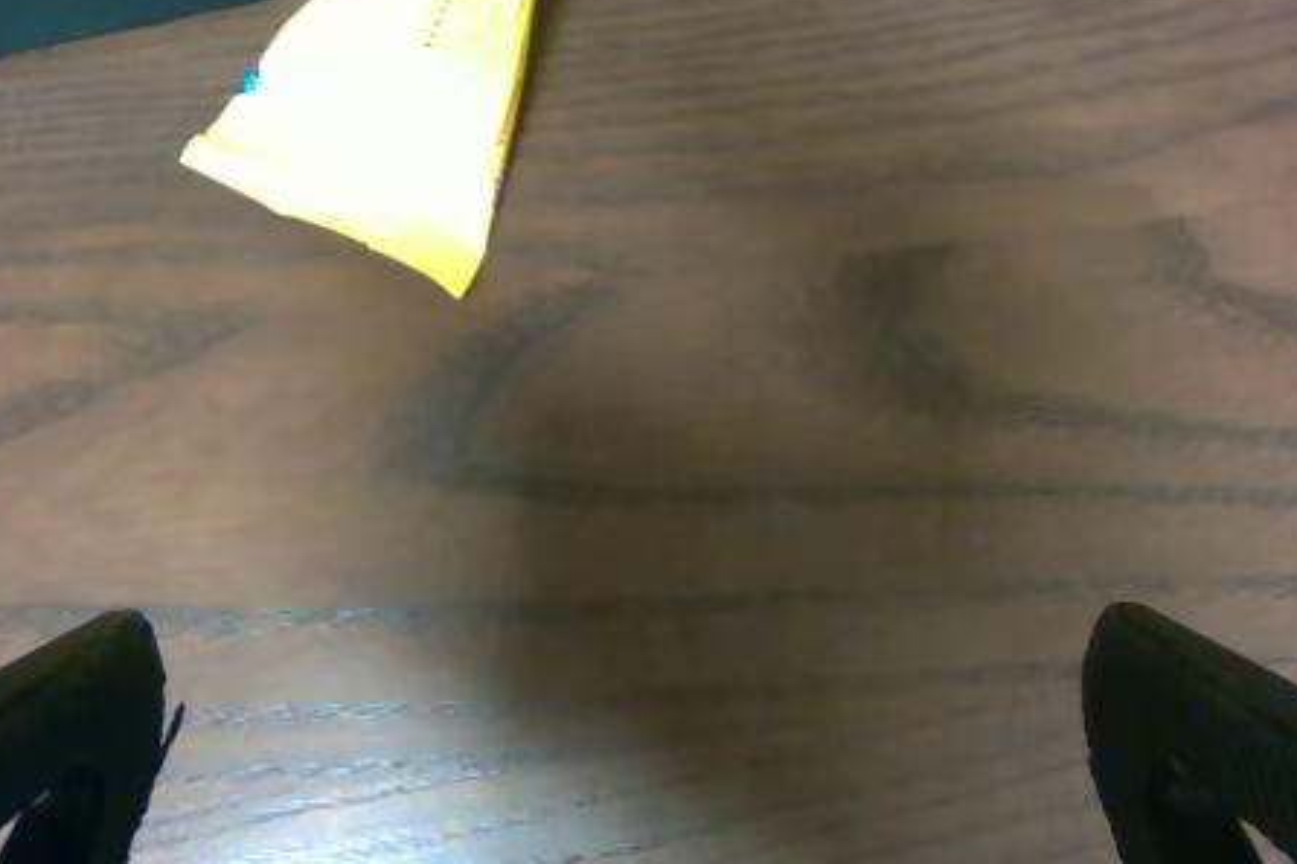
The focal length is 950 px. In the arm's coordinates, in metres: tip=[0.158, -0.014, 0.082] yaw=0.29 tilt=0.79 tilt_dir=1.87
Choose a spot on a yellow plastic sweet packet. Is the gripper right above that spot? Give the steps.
Yellow plastic sweet packet: pixel (362, 135)
Spot straight below the gripper: (612, 685)
Error right in the picture ≈ -0.055 m
Error up in the picture ≈ 0.110 m
Picture right, in the arm's axes = (cos(yaw), sin(yaw)) = (cos(0.29), sin(0.29)) = (0.958, 0.286)
Picture up, in the arm's axes = (-sin(yaw), cos(yaw)) = (-0.286, 0.958)
Move = error right × picture right + error up × picture up = -0.055 × (0.958, 0.286) + 0.110 × (-0.286, 0.958) = (-0.084, 0.090) m
Goal = tip + move = (0.158, -0.014) + (-0.084, 0.090) = (0.074, 0.076) m
Distance to move = √((-0.084)² + 0.090²) = 0.123 m
Lined up (within 0.02 m)? 0.123 ≥ 0.02, so no
